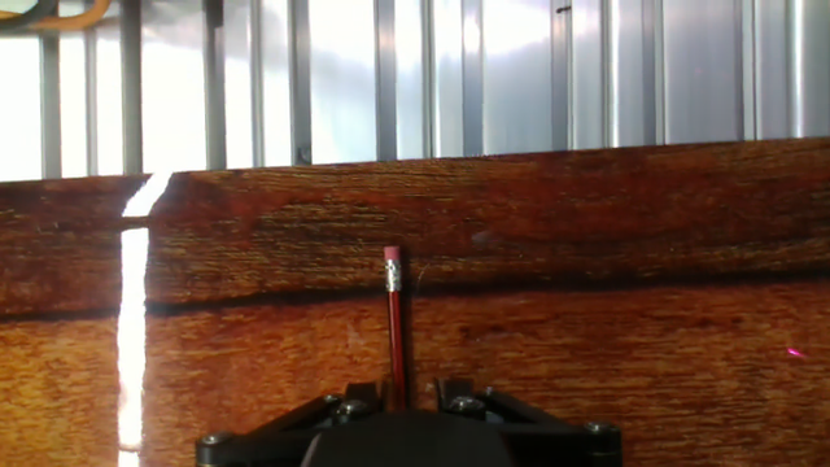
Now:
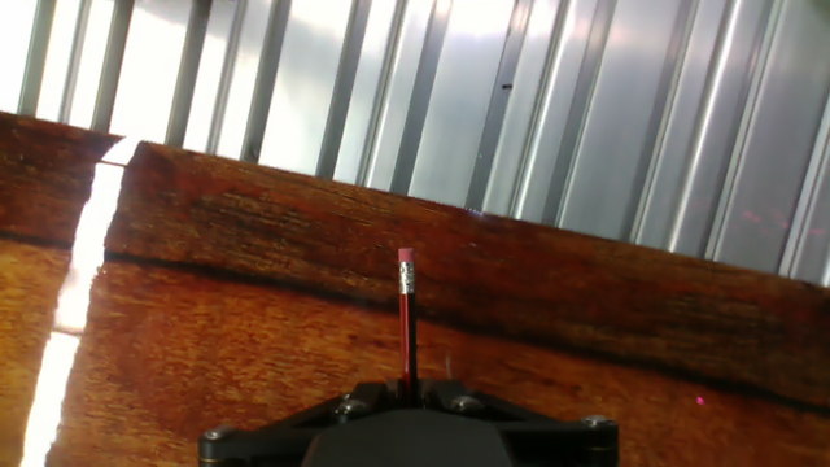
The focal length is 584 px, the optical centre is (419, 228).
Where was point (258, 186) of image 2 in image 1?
[319, 187]
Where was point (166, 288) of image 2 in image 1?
[245, 328]
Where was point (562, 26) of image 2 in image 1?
out of view
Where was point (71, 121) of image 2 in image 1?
[101, 172]
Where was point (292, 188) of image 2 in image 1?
[356, 180]
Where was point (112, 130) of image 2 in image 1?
[145, 170]
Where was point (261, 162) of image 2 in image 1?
[315, 163]
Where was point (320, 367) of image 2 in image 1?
[438, 373]
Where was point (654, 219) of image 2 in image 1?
[770, 109]
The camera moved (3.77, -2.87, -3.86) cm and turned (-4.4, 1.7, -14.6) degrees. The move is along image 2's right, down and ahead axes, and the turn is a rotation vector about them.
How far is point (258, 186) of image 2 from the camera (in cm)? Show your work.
In image 1: (319, 187)
Lens distortion: small
Without the rotation = (319, 187) rotated by (4.4, -1.7, 14.6) degrees = (320, 115)
Shift in y = 115 - 186 = -71 px
Pixels from centre = 115 - 228 = -113 px
Depth = (focal length · move down - pixels from centre · move ahead) / shift = (584 · (-2.87) - (-113) · (-3.86)) / (-71) = (-1676.08 - 436.18) / (-71) = -2112.26 / (-71) = 29.8 cm
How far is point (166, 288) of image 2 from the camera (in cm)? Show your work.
In image 1: (245, 328)
Lens distortion: small
Without the rotation = (245, 328) rotated by (4.4, -1.7, 14.6) degrees = (213, 234)
Shift in y = 234 - 288 = -54 px
Pixels from centre = 234 - 228 = 6 px
Depth = (focal length · move down - pixels from centre · move ahead) / shift = (584 · (-2.87) - 6 · (-3.86)) / (-54) = (-1676.08 - (-23.16)) / (-54) = -1652.92 / (-54) = 30.6 cm
